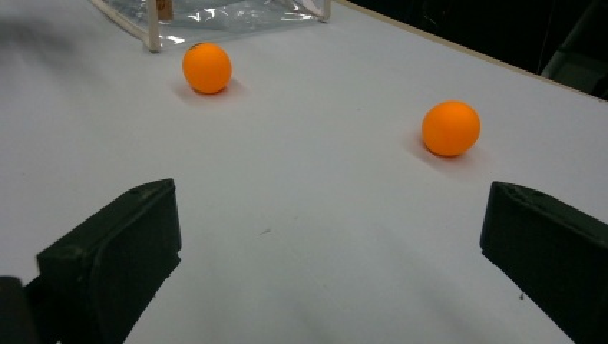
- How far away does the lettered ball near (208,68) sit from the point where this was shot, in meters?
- The depth is 0.247 m.
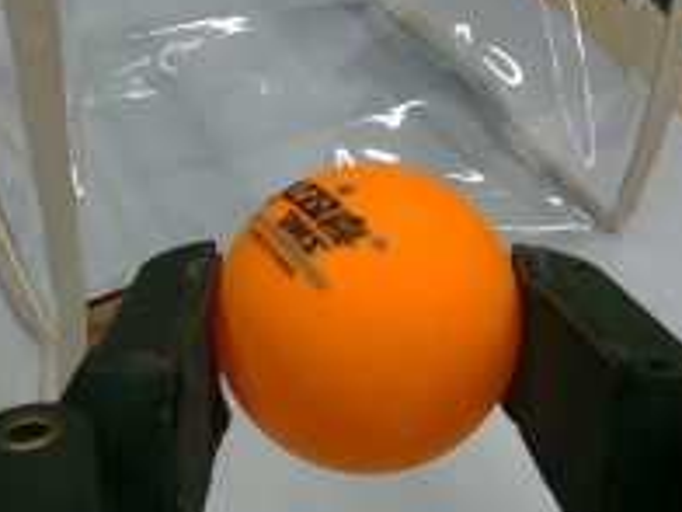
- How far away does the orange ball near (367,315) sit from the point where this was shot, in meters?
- The depth is 0.069 m.
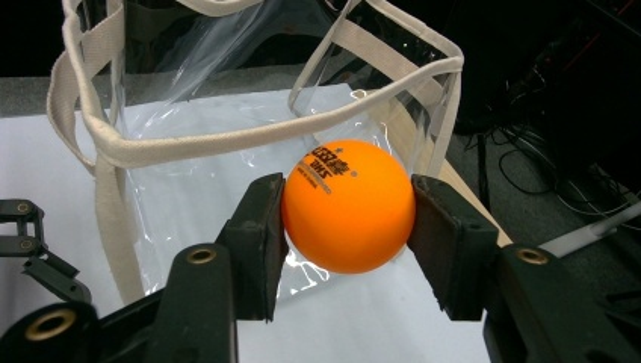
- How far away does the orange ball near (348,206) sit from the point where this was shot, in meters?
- The depth is 0.069 m.
